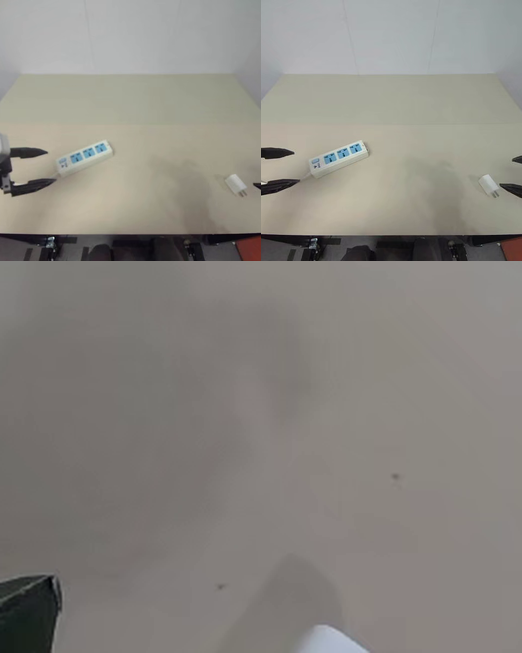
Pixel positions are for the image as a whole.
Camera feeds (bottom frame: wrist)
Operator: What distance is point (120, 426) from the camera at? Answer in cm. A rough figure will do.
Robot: about 25 centimeters
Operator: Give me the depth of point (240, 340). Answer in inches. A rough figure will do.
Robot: about 11 inches
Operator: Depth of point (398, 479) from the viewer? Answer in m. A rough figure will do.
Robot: about 0.27 meters
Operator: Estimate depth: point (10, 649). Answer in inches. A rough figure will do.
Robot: about 3 inches
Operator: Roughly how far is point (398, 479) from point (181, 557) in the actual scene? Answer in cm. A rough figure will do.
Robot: about 8 centimeters
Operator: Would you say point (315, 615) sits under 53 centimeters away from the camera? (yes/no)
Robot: yes
